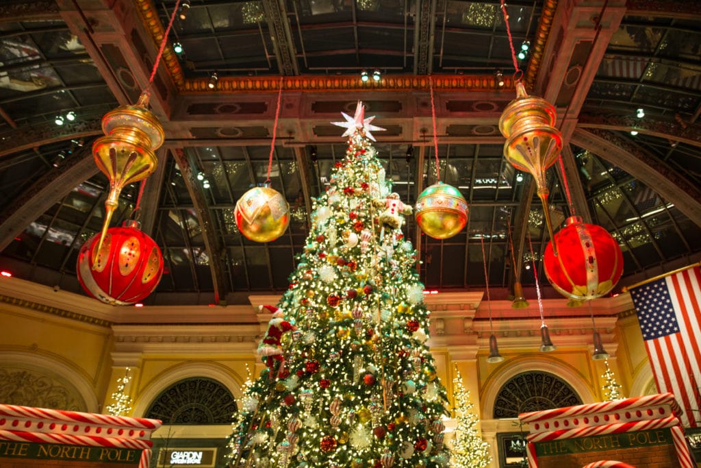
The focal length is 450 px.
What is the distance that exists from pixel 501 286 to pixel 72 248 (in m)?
13.0

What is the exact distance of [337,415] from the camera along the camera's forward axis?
5105mm

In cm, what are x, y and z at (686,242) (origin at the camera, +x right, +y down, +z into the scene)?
(894, 22, 1202)

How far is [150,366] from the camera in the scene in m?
13.3

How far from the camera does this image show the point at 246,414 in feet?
19.3

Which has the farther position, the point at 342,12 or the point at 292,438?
the point at 342,12

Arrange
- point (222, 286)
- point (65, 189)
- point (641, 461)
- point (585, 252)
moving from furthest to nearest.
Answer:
point (222, 286), point (65, 189), point (585, 252), point (641, 461)

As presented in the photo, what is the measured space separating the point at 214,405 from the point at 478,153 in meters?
10.2

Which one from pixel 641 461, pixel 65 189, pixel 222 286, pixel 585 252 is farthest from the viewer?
pixel 222 286

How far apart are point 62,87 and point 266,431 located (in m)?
8.57

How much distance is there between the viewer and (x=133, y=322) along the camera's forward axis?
44.6 ft

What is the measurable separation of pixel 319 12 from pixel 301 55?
94cm

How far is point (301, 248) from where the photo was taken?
1438cm

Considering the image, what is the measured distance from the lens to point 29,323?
465 inches

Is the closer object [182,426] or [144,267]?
[144,267]

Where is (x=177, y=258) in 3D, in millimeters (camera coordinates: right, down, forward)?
(-5533, 789, 14484)

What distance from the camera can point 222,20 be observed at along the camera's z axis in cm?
903

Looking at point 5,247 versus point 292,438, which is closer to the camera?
point 292,438

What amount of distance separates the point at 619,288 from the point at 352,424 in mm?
11655

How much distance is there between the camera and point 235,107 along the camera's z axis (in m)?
9.84

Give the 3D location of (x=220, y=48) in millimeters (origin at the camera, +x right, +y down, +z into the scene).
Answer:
(-2745, -3890, 9523)

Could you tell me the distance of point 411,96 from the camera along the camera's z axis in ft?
32.0

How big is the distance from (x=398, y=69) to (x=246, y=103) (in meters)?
3.42
